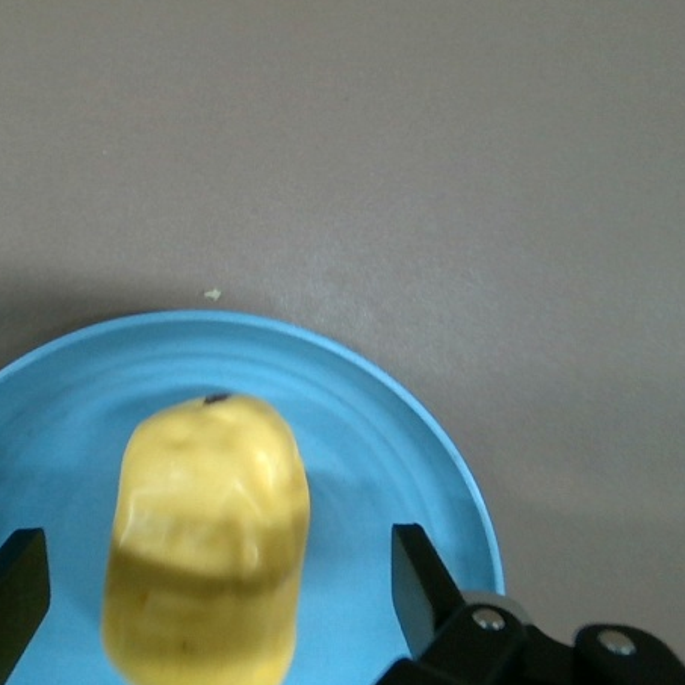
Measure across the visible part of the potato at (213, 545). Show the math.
Real size ≈ 5.3 cm
Edges: (112, 533), (304, 556)
Size in pixels = √((304 − 112)² + (556 − 533)²) = 193 px
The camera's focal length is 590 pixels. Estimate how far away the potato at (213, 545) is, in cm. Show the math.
Depth = focal length × real size ÷ size in pixels = 590 × 5.3 ÷ 193 = 16.2 cm
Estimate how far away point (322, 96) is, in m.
0.200
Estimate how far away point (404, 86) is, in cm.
20.2
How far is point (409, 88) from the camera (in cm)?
20.2
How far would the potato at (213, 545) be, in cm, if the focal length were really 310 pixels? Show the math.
Depth = focal length × real size ÷ size in pixels = 310 × 5.3 ÷ 193 = 8.5 cm
